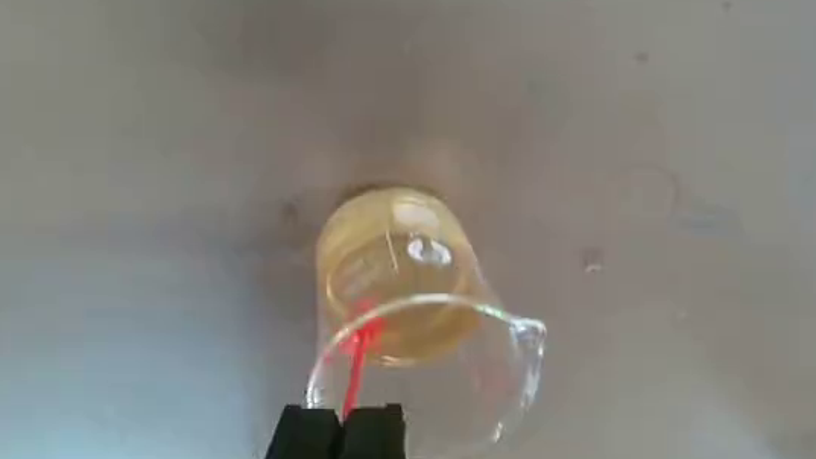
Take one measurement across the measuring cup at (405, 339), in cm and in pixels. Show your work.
True size ≈ 11.0 cm
Edge pixels: (320, 235), (490, 444)
Apparent size = √((490 − 320)² + (444 − 235)²) = 269 px
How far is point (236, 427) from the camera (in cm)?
32.4
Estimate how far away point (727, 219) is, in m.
0.286
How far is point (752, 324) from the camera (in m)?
0.321
